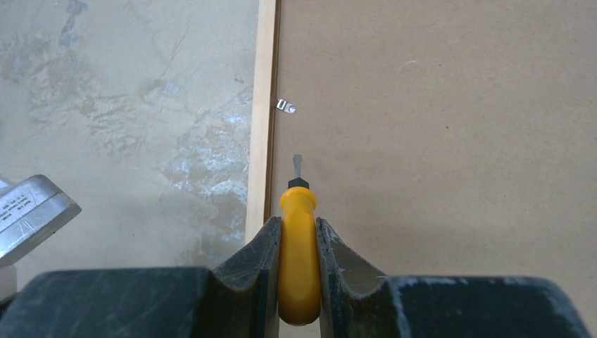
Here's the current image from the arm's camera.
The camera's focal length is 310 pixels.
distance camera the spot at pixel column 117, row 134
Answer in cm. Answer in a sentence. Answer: In camera coordinates, the spot at pixel column 117, row 134 has a depth of 29.6 centimetres.
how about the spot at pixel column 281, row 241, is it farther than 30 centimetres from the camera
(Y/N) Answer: N
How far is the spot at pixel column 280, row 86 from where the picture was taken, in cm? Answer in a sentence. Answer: The camera is separated from the spot at pixel column 280, row 86 by 25.0 centimetres.
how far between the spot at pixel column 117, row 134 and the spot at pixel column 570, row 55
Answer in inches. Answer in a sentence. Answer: The estimated distance from the spot at pixel column 570, row 55 to the spot at pixel column 117, row 134 is 14.6 inches.
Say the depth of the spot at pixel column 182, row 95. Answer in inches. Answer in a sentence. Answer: The range from the camera to the spot at pixel column 182, row 95 is 11.1 inches.
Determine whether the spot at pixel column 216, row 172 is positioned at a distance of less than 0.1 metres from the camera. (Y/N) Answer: N
